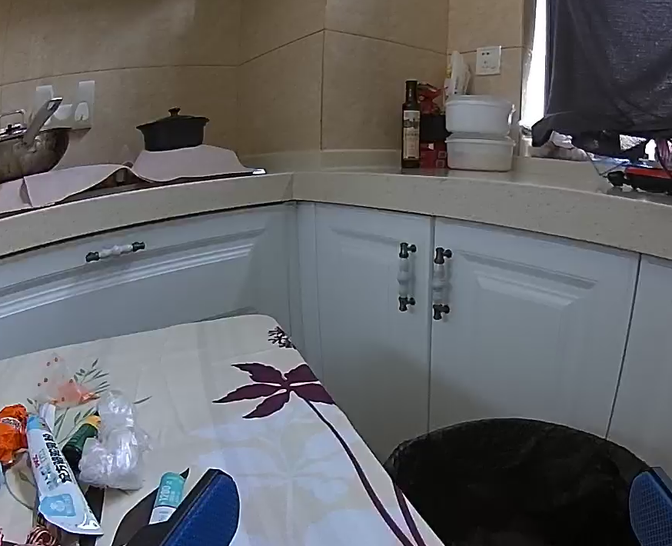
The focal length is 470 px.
what depth is point (630,108) at
[centimetres] -> about 96.6 cm
How do point (663,6) and point (606,41) compare, which is closer to the camera? -> point (663,6)
Could you work out the distance between point (516,492) and point (247,242)? [centimetres] -> about 73.9 cm
Which would the camera see as farther away: point (516,492) or point (470,31)? -> point (470,31)
Pick the farther one: point (247,242) or point (379,541). -> point (247,242)
How far is point (470,31) located from point (379,541)? [centimetres] -> about 137.9 cm
Compute the norm of the vector from point (606,41) to point (630,108). [centimetres] -> about 20.9 cm
